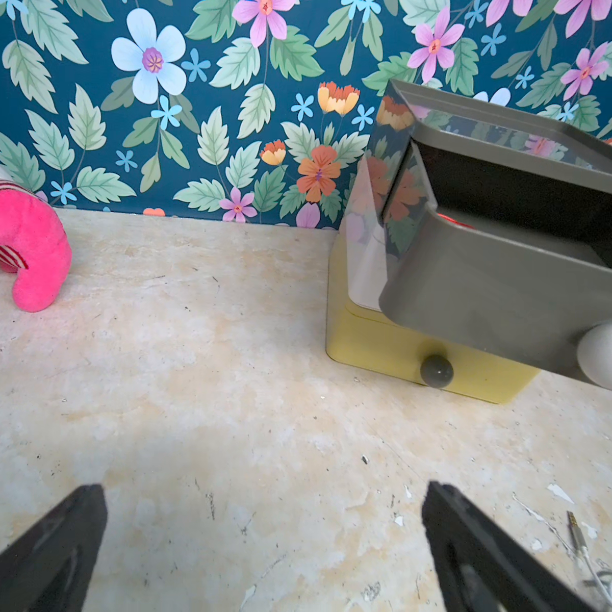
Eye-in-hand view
> Gust hitting the pulled-out grey plastic drawer at column 547, row 275 on its centre-facing side: would it move right or left in the photo?
(a) right
(b) left
a
> Does a leftward nudge carry the pulled-out grey plastic drawer at column 547, row 275 away from the centre or toward the centre of the image?
(a) toward the centre
(b) away from the centre
a
